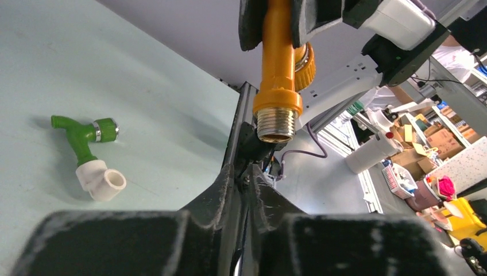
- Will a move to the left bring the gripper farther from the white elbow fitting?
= No
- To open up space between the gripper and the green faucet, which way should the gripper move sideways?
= right
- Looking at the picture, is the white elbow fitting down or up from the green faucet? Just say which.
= down
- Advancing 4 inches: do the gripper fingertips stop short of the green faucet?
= Yes
